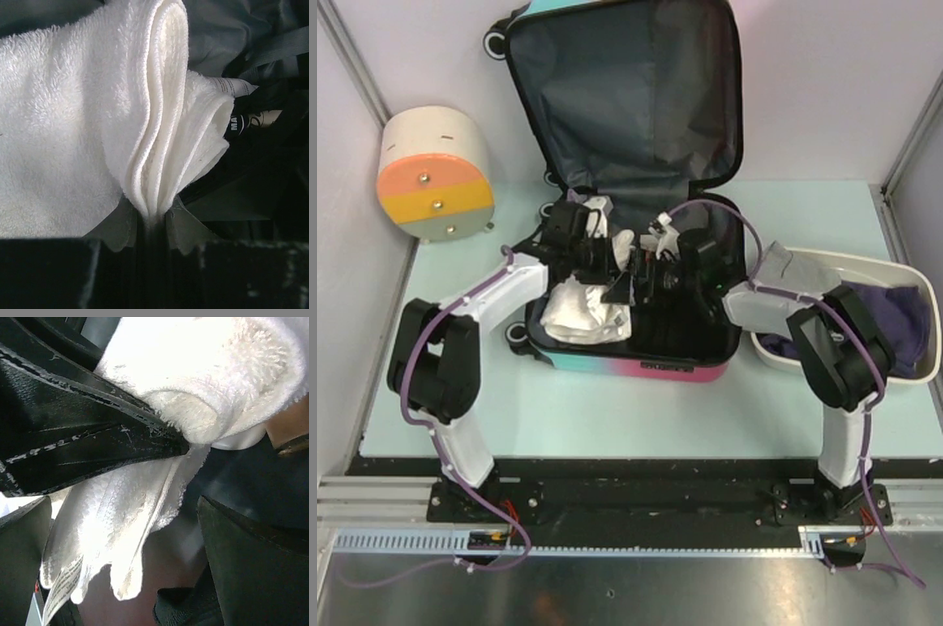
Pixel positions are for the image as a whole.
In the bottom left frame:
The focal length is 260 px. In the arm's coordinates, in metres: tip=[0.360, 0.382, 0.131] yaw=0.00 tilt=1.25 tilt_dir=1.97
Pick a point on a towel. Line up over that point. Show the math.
Towel: pixel (110, 529)
Spot straight below the gripper: (123, 499)
Offset right in the picture ≈ 0.004 m
Offset up in the picture ≈ -0.017 m
Picture right, in the arm's axes = (cos(yaw), sin(yaw)) = (cos(0.00), sin(0.00)) = (1.000, 0.000)
Picture up, in the arm's axes = (-sin(yaw), cos(yaw)) = (0.000, 1.000)
Move = offset right × picture right + offset up × picture up = 0.004 × (1.000, 0.000) + (-0.017) × (0.000, 1.000) = (0.004, -0.017) m
Target = tip + move = (0.360, 0.382) + (0.004, -0.017) = (0.364, 0.365) m
Length of the move = √(0.004² + (-0.017)²) = 0.017 m
Lined up before the move (within 0.02 m)? 0.017 < 0.02, so yes
